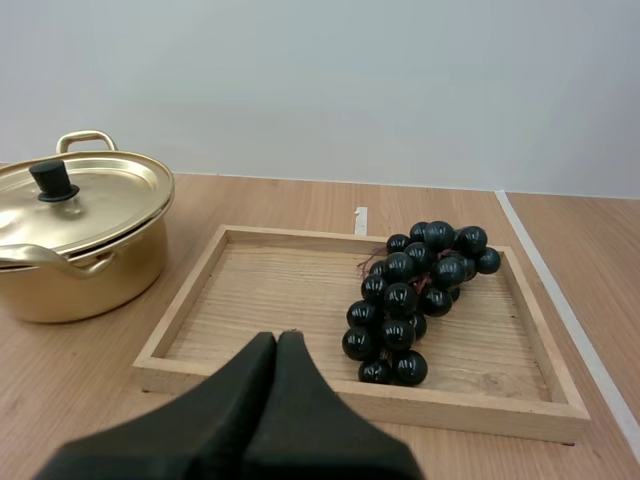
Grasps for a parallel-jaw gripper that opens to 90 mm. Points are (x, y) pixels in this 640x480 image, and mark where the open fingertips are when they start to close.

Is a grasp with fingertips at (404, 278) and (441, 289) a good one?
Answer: No

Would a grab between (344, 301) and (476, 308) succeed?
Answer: Yes

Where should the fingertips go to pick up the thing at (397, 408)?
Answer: [[371, 270], [478, 298]]

